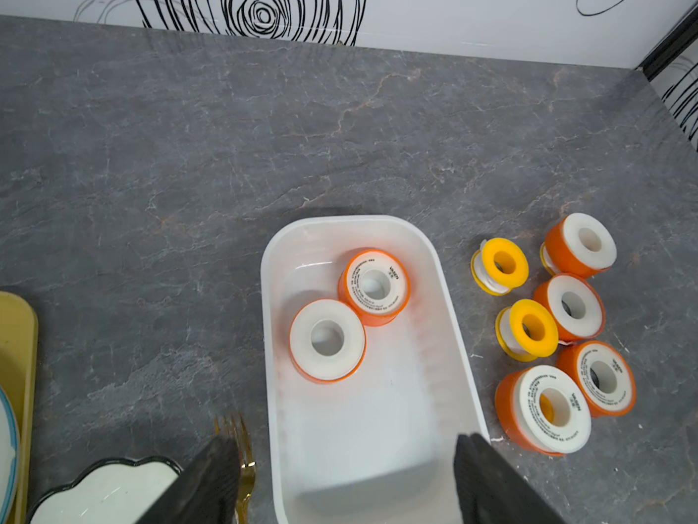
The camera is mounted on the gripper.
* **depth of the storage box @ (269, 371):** 0.246 m.
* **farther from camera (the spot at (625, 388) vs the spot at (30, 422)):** The spot at (625, 388).
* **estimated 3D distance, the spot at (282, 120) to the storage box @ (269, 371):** 0.309 m.
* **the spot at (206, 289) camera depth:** 0.326 m.
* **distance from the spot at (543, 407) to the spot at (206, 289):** 0.340 m.
